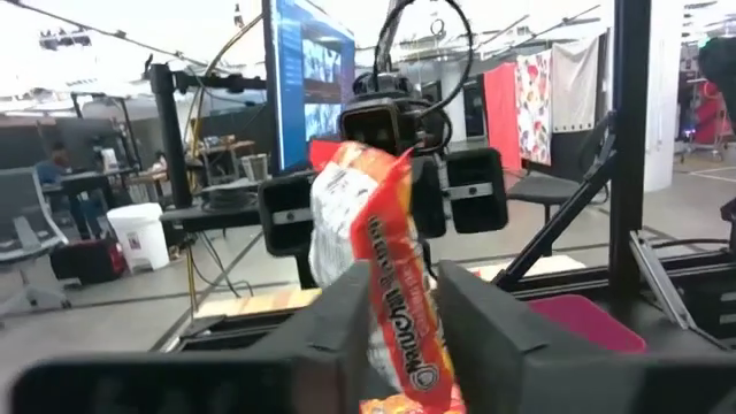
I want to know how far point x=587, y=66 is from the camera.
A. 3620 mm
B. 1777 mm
A. 3620 mm

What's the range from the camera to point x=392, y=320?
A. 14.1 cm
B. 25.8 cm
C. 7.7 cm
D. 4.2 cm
A. 14.1 cm

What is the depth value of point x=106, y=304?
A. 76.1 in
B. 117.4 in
B. 117.4 in

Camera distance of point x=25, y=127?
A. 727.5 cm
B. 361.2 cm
B. 361.2 cm

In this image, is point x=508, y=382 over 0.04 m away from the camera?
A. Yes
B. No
A. Yes

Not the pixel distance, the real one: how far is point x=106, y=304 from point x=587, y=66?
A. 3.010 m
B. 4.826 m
B. 4.826 m

